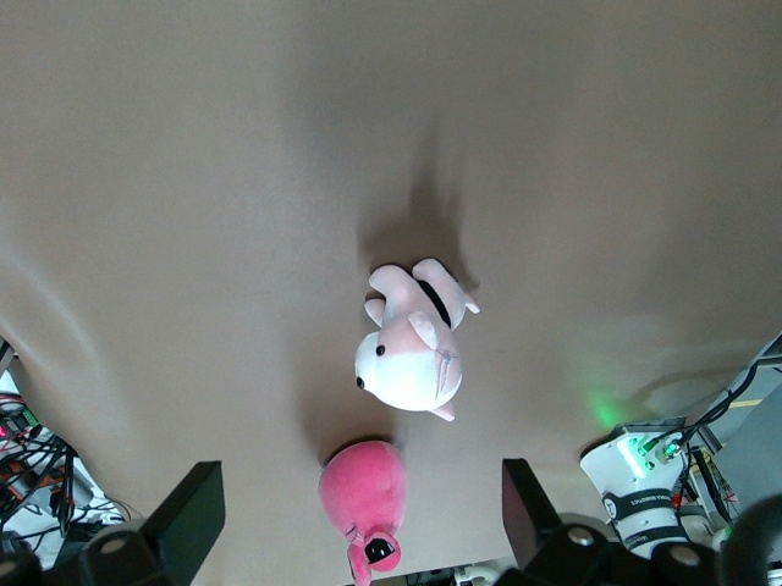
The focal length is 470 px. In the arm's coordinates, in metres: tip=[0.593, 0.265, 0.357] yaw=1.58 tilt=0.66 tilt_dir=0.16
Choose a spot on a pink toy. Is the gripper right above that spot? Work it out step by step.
Pink toy: pixel (408, 363)
Where the gripper would land: (327, 85)
Error right in the picture ≈ 0.054 m
Error up in the picture ≈ -0.226 m
Picture right, in the arm's axes = (cos(yaw), sin(yaw)) = (cos(1.58), sin(1.58)) = (-0.009, 1.000)
Picture up, in the arm's axes = (-sin(yaw), cos(yaw)) = (-1.000, -0.009)
Move = error right × picture right + error up × picture up = 0.054 × (-0.009, 1.000) + (-0.226) × (-1.000, -0.009) = (0.226, 0.056) m
Target = tip + move = (0.593, 0.265) + (0.226, 0.056) = (0.819, 0.321) m
Distance to move = √(0.226² + 0.056²) = 0.233 m
Lined up (within 0.02 m)? 0.233 ≥ 0.02, so no
